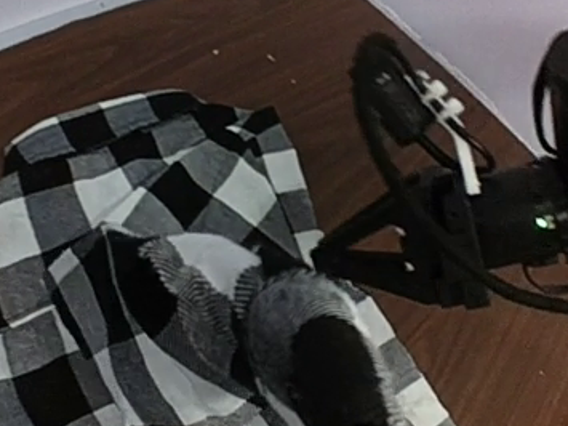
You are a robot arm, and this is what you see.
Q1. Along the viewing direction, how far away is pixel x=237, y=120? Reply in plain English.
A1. It's roughly 44.2 centimetres from the lens.

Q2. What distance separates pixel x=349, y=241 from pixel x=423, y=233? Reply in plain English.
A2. I get 4.8 centimetres.

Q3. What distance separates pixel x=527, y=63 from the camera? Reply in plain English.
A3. Depth: 61.9 centimetres.

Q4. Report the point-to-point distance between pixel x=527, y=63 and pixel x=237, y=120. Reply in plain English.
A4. About 40.6 centimetres, straight-line.

